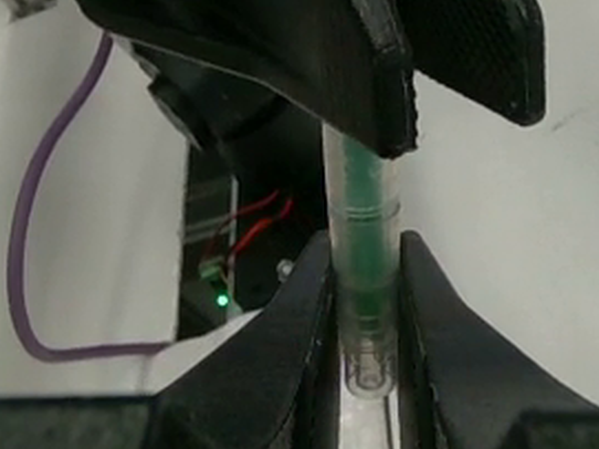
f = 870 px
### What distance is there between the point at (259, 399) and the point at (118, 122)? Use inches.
23.0 in

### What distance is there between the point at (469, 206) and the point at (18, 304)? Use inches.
11.6 in

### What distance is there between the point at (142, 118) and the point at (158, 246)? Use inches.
4.6 in

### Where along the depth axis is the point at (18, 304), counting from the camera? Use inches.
22.8 in

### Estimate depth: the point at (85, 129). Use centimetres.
65.3 cm

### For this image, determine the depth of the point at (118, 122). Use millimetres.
643 mm

